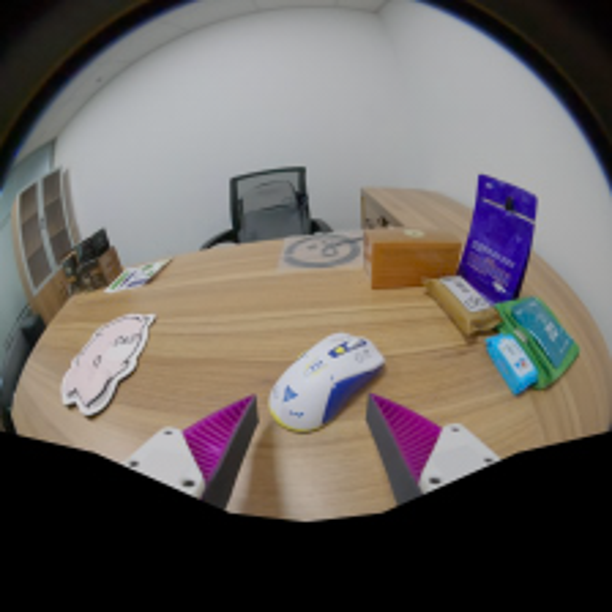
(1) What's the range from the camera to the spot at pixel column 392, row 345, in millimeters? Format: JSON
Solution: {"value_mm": 260}
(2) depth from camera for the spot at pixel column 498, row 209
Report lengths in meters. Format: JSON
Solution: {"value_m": 0.248}
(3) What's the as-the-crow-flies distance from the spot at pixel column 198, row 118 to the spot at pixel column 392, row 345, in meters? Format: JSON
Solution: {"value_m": 1.855}
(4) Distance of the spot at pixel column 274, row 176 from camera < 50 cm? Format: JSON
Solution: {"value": false}
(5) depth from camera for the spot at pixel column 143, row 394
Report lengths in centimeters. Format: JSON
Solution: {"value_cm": 22.6}
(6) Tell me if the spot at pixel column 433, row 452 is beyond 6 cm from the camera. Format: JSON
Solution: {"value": true}
